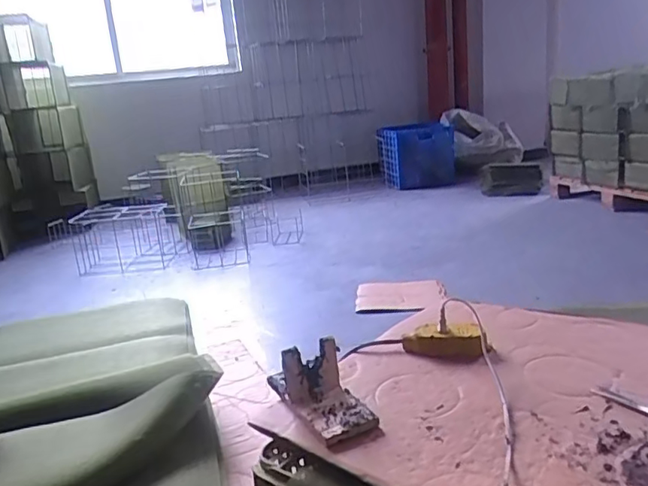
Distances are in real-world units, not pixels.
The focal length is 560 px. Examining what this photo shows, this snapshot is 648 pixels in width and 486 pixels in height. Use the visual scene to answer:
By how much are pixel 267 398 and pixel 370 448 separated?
30.73 inches

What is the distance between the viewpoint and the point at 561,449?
0.65m

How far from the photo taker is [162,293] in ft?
7.17

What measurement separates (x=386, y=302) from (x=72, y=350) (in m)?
1.04

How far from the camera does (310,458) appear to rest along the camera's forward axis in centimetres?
70.1

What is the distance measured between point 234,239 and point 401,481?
2312 mm

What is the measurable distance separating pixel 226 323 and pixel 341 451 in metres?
1.30

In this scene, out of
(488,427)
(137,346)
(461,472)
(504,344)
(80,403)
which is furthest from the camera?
(137,346)

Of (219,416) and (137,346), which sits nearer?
(219,416)

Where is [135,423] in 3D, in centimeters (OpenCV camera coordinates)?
(-39.2, 37.6, 115.7)

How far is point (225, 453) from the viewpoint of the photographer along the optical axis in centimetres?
123.9

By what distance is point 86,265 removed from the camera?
2645mm

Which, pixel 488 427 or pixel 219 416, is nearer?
pixel 488 427

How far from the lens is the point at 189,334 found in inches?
72.68

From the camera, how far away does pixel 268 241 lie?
9.686ft

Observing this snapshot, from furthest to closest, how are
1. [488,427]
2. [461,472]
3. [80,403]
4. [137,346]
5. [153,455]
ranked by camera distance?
[137,346]
[80,403]
[153,455]
[488,427]
[461,472]

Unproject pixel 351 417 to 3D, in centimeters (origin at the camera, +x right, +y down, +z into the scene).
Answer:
(3.6, 23.1, 73.7)

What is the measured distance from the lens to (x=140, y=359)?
67.17 inches

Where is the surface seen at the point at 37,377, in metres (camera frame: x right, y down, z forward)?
(-0.834, 0.390, 1.617)

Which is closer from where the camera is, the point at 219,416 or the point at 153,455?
the point at 153,455

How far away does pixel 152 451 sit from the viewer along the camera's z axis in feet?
3.77

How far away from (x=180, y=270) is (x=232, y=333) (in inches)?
30.09

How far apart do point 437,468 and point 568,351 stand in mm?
344
